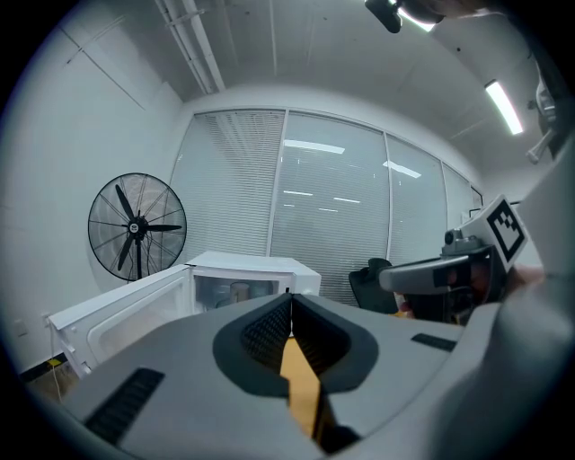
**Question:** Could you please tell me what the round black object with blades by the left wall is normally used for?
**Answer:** Moving air to cool a room

**Question:** The point at pixel (240, 292) or the surface at (299, 117): which one is nearer the camera?
**Answer:** point at pixel (240, 292)

**Question:** Is the separation between the surface at (184, 179) and the camera under 800 mm?
**Answer:** No

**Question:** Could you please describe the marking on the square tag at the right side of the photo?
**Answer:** It has a black-and-white, blocky pattern like a printed marker code.

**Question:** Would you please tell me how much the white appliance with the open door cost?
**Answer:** I'm sorry, but I can't tell its price from the photo.

